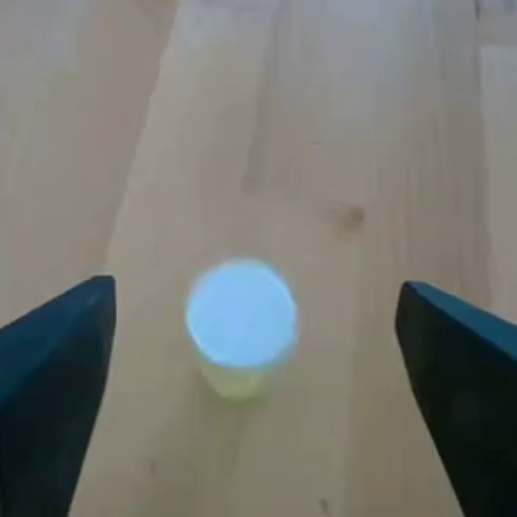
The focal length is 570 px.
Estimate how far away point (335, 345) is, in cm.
19.6
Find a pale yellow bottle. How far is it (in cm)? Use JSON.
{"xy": [242, 310], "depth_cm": 13.9}
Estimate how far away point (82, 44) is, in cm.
26.7
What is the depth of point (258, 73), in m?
0.26
